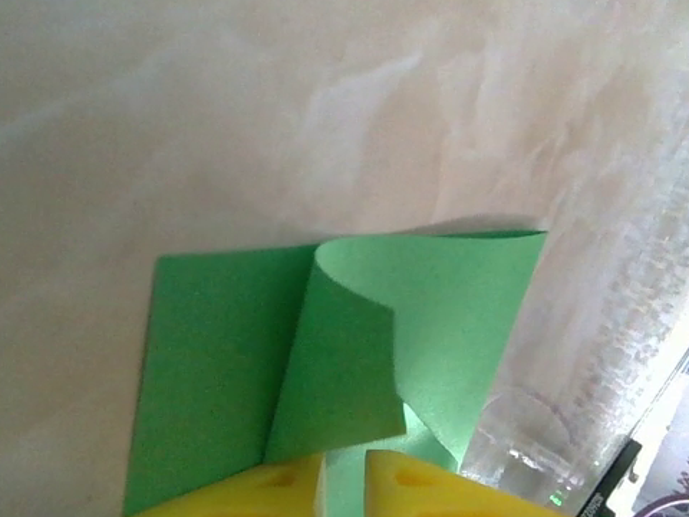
Operator: Of the point at (299, 236) and the point at (475, 257), which is a longer way from the camera?
Robot: Looking at the point at (299, 236) and the point at (475, 257), the one further back is the point at (475, 257).
Operator: Of the point at (369, 71) and the point at (554, 404), which is a longer way from the camera?
Robot: Looking at the point at (369, 71) and the point at (554, 404), the one further back is the point at (554, 404).
Operator: Find the depth of the point at (422, 256). [centimetres]
Robot: The point at (422, 256) appears at a camera distance of 9.5 centimeters.
Operator: The point at (369, 71) from the point at (422, 256), distance, in centimetres?
Robot: As the crow flies, the point at (369, 71) to the point at (422, 256) is 3.5 centimeters.
Operator: What is the depth value of the point at (389, 431), in centimetres?
Robot: The camera's distance to the point at (389, 431) comes out to 8.6 centimeters.
Operator: What distance separates the point at (256, 391) from the camera, in centimetres?
Robot: The distance between the lens and the point at (256, 391) is 7.7 centimeters.
